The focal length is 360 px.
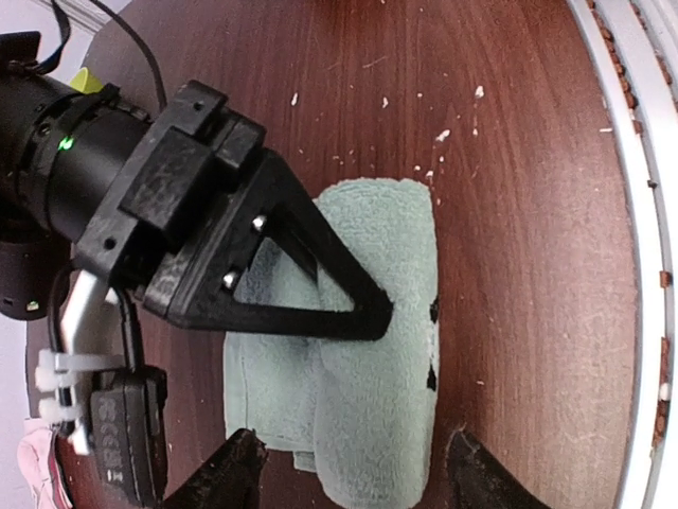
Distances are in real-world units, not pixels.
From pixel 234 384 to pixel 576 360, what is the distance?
17.6cm

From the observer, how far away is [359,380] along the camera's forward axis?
0.450 ft

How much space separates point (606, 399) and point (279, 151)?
0.224 m

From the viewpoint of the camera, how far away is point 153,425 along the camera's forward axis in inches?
4.04

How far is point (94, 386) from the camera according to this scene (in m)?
0.099

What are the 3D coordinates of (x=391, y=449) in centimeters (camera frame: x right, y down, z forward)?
(1.7, 7.3, 12.8)

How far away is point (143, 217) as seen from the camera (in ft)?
0.263

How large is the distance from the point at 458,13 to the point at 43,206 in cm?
23.7

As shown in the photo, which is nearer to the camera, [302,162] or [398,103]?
[398,103]

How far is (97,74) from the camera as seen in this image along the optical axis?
1.334ft

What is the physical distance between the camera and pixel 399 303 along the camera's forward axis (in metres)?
0.144

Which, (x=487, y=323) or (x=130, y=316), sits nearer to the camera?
(x=130, y=316)

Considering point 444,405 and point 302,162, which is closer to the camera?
point 444,405

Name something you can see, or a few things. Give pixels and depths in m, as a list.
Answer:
- sage green towel [381, 351]: 0.138 m

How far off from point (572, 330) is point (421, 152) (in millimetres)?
113

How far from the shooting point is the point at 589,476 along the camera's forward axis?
11.8 centimetres

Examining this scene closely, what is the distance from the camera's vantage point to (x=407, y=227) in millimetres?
150

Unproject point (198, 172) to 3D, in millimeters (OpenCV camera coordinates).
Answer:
(-40, -25, 88)
